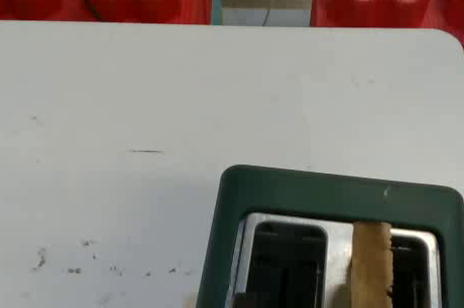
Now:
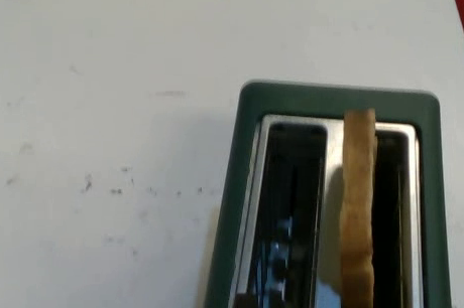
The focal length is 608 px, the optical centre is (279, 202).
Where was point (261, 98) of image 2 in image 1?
[247, 190]
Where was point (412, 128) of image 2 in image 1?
[432, 236]
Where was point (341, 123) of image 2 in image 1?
[344, 228]
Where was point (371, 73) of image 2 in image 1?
[372, 135]
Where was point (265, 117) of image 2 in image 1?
[251, 215]
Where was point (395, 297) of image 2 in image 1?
out of view
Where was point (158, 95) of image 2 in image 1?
[131, 153]
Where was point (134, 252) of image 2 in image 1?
out of view
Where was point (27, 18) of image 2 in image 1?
out of view
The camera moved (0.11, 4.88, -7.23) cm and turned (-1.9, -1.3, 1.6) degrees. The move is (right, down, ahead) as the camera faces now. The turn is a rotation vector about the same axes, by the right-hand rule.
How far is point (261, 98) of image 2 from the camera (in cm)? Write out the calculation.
Same point in image 1: (247, 190)
Lens distortion: small
Without the rotation = (247, 190) rotated by (1.9, 1.3, -1.6) degrees = (260, 171)
Parallax in y = 171 − 98 = 73 px
Pixels from centre = 171 − 202 = -31 px
Depth = (focal length × move down − pixels from centre × move ahead) / parallax = (608 × 4.88 − (-31) × (-7.23)) / 73 = (2967.04 − 224.13) / 73 = 2742.91 / 73 = 37.6 cm
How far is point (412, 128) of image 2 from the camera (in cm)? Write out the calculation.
Same point in image 1: (432, 236)
Lens distortion: small
Without the rotation = (432, 236) rotated by (1.9, 1.3, -1.6) degrees = (447, 211)
Parallax in y = 211 − 128 = 83 px
Pixels from centre = 211 − 202 = 9 px
Depth = (focal length × move down − pixels from centre × move ahead) / parallax = (608 × 4.88 − 9 × (-7.23)) / 83 = (2967.04 − (-65.07)) / 83 = 3032.11 / 83 = 36.5 cm
